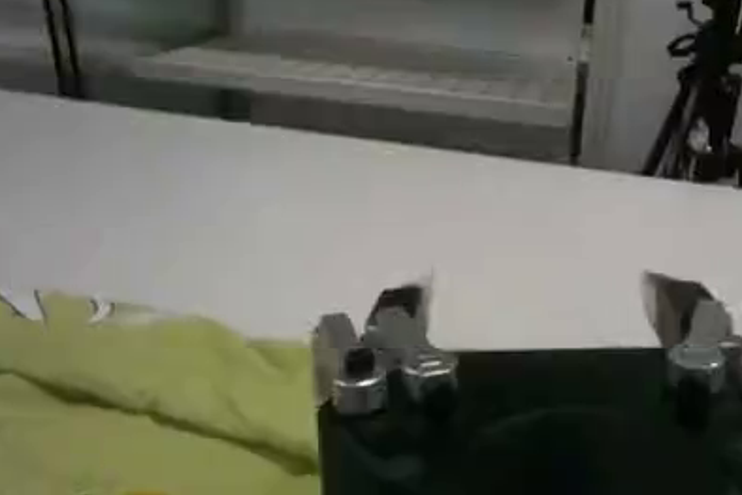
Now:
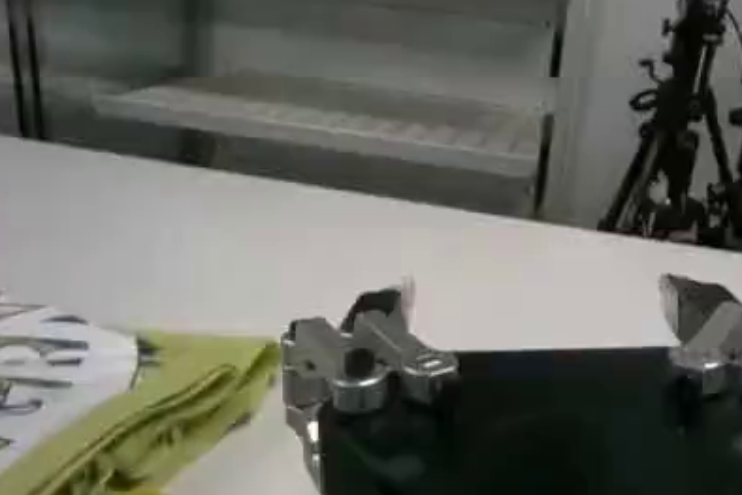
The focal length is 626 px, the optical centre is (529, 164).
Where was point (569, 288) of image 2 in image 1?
[613, 236]
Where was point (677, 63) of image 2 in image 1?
[716, 3]
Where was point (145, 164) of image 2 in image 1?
[180, 122]
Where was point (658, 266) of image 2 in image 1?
[705, 212]
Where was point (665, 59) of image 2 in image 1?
[704, 0]
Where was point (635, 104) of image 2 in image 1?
[673, 49]
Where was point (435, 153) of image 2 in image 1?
[470, 105]
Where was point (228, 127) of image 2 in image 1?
[262, 85]
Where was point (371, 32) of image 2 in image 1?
out of view
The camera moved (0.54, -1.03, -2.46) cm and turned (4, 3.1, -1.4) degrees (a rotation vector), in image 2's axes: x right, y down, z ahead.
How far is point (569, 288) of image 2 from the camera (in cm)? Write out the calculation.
In image 1: (613, 236)
Lens distortion: small
Corrected for the turn = (613, 236) rotated by (-4, -3.1, 1.4) degrees = (577, 282)
Shift in x = 577 - 569 = 8 px, too small to triangulate
Depth by eye ≈ 55.4 cm
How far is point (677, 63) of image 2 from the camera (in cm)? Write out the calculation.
In image 1: (716, 3)
Lens distortion: small
Corrected for the turn = (716, 3) rotated by (-4, -3.1, 1.4) degrees = (680, 55)
Shift in y = 55 - 63 = -8 px, too small to triangulate
Depth by eye ≈ 119.9 cm
